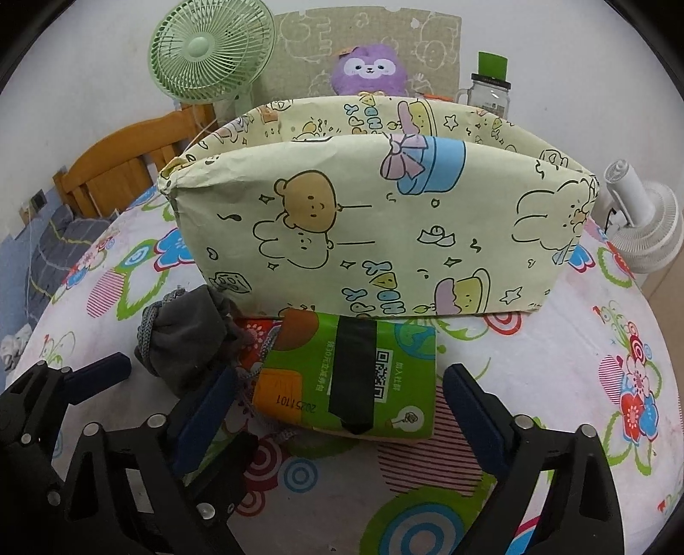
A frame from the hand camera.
Q1. Depth ordering question: the point at (463, 176) in front of the point at (247, 129) relative to the camera?
A1. Yes

Q2. What's the depth to the point at (414, 301) in millimeters?
A2. 127

Q3. depth from camera for the point at (271, 208)
Report lengths in millimeters.
A3. 86

Q4. Which is farther out, the point at (299, 150) or the point at (417, 387)?
A4. point at (417, 387)

Q5. How far off is the point at (452, 471) from whoever took this picture in millimeters?
A5. 91

